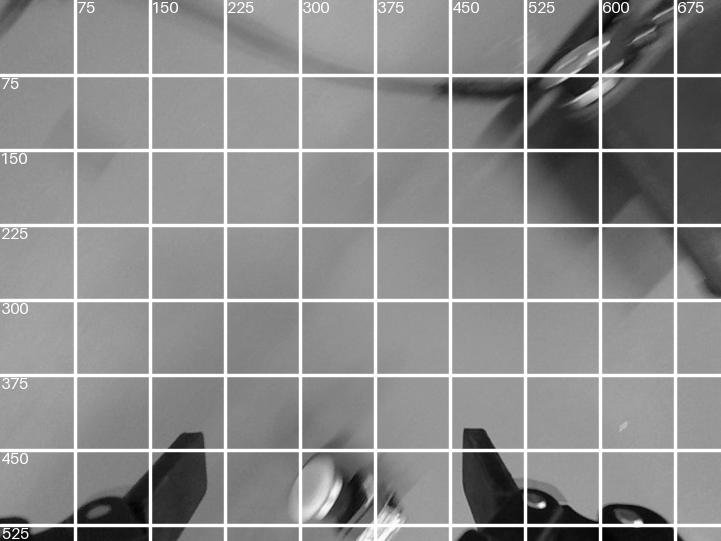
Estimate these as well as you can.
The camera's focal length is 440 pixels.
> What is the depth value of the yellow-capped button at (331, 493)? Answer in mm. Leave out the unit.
289
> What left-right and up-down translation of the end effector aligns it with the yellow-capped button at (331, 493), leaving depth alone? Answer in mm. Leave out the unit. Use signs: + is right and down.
(-12, 93)
